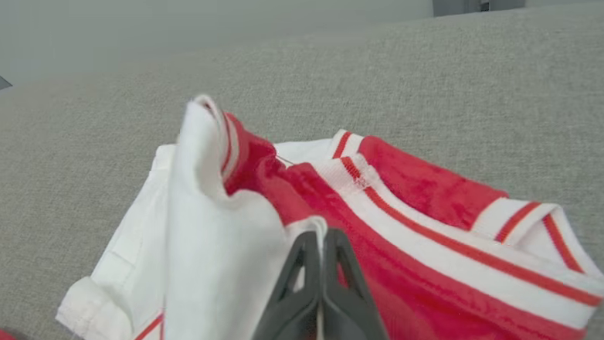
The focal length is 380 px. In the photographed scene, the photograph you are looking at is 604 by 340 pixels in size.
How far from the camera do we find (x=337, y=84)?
0.23 metres

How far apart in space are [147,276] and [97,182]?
10.6 centimetres

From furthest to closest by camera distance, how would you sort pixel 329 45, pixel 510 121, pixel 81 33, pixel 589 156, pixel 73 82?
1. pixel 81 33
2. pixel 73 82
3. pixel 329 45
4. pixel 510 121
5. pixel 589 156

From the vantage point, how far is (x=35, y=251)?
22.9 centimetres

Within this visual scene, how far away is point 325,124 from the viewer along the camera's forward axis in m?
0.21

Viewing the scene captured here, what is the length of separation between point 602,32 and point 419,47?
0.310 ft

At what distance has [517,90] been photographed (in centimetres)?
18.2

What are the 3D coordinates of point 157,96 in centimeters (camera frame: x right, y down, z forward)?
(-10.9, -5.5, 29.4)

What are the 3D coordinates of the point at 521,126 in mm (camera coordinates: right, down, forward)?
(99, -19, 168)

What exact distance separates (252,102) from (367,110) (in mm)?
78

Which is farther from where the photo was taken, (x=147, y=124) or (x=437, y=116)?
(x=147, y=124)

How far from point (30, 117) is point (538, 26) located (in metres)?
0.41

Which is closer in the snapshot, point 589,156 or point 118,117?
point 589,156

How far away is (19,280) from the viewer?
21.9 cm

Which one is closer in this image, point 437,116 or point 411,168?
point 411,168

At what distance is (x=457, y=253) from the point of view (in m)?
0.12

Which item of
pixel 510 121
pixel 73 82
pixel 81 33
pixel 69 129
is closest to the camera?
pixel 510 121

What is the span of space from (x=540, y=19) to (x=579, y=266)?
165 mm

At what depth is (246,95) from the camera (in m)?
0.25

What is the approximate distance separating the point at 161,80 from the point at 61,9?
18.45 inches

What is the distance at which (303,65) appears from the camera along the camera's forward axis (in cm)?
25.8

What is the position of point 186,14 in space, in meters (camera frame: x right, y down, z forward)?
(-0.177, -0.238, 0.594)

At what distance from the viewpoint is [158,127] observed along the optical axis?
0.866 ft
